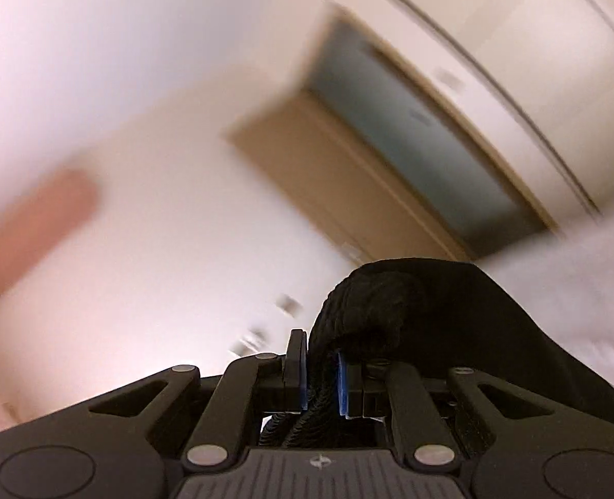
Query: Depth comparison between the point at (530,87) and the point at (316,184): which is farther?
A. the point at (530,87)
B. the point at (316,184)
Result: B
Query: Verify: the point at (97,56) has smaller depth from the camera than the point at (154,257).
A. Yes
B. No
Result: A
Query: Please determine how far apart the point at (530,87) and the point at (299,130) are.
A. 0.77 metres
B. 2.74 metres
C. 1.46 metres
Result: C
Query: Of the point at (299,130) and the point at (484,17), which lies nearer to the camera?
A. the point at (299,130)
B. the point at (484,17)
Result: B
